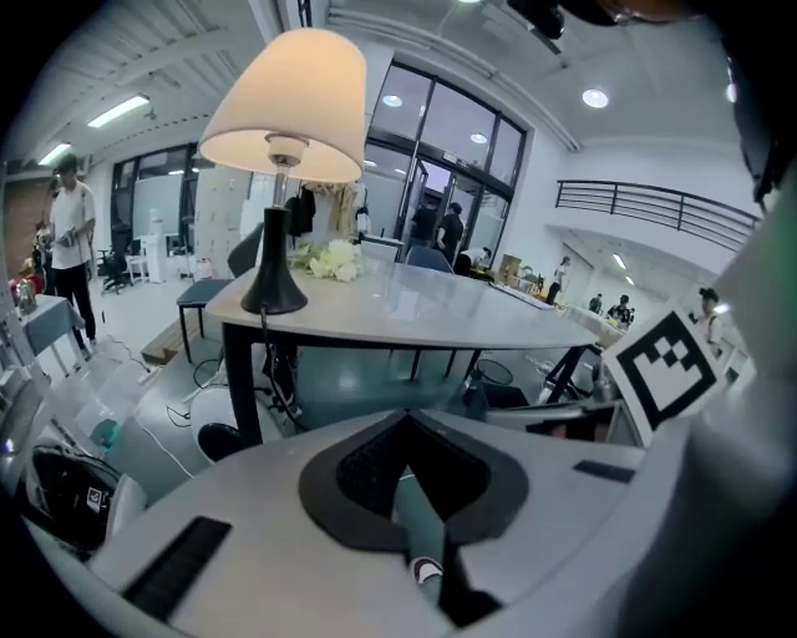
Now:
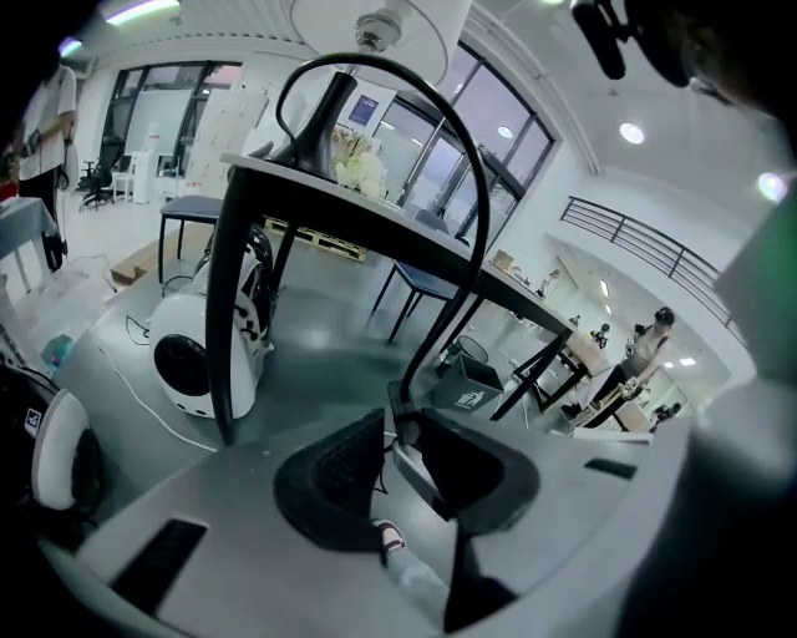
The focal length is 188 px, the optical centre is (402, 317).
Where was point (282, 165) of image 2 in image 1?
[251, 312]
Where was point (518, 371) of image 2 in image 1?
[550, 377]
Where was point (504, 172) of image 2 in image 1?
[488, 178]
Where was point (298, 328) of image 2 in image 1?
[323, 386]
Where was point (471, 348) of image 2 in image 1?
[493, 371]
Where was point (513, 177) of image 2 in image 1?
[498, 180]
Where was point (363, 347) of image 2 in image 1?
[387, 391]
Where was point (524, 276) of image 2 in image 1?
[537, 273]
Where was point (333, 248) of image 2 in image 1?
hidden
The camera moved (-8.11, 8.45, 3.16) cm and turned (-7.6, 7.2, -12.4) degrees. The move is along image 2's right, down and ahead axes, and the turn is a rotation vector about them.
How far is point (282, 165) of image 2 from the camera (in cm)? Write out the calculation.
In image 1: (251, 312)
Lens distortion: too large to triangulate
Depth by eye ≈ 14.4 cm
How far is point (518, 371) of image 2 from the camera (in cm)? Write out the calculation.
In image 1: (550, 377)
Lens distortion: too large to triangulate
Depth by eye ≈ 168.3 cm
